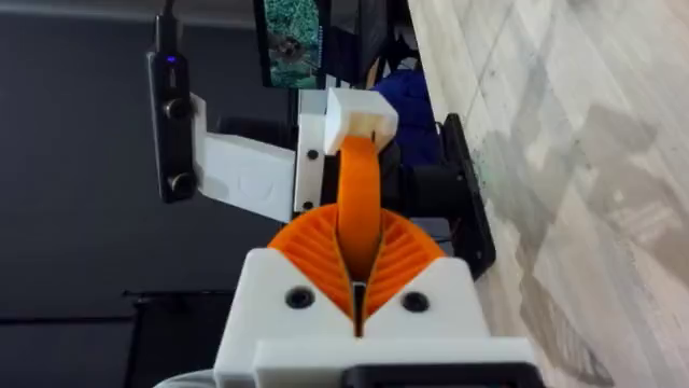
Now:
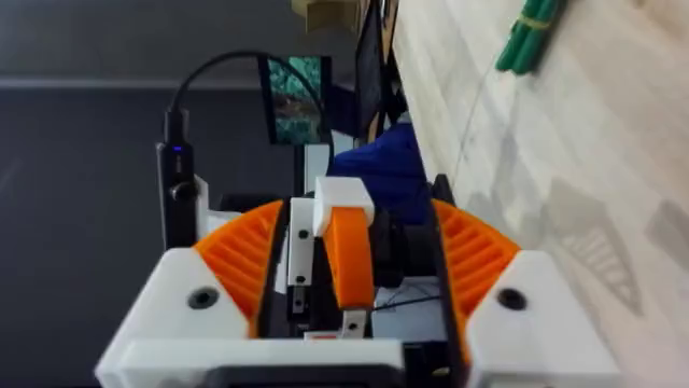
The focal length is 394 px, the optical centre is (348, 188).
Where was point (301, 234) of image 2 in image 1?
[311, 154]
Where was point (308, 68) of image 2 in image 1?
[306, 7]
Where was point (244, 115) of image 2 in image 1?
[237, 56]
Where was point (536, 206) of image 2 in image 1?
[567, 138]
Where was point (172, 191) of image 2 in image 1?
[166, 107]
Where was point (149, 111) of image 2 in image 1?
[136, 45]
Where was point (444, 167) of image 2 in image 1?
[456, 106]
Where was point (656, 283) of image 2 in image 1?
out of view
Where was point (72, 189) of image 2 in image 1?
[57, 124]
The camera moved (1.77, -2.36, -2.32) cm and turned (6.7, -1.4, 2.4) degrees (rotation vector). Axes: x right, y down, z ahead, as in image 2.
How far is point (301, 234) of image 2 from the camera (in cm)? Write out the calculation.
Match in image 1: (311, 154)
Lens distortion: small
With the camera's turn undone = (311, 154) rotated by (-6.7, 1.4, -2.4) degrees = (320, 202)
Disparity in y = 202 - 234 = -32 px
Pixels from centre = 202 - 188 = 14 px
Depth = (focal length * move down - pixels from centre * move ahead) / disparity = (394 * (-2.36) - 14 * (-2.32)) / (-32) = (-929.84 - (-32.48)) / (-32) = -897.36 / (-32) = 28.0 cm
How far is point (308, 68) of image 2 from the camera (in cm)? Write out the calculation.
Match in image 1: (306, 7)
Lens distortion: small
With the camera's turn undone = (306, 7) rotated by (-6.7, 1.4, -2.4) degrees = (311, 62)
Disparity in y = 62 - 68 = -6 px, too small to triangulate
Depth by eye ~ 201.7 cm
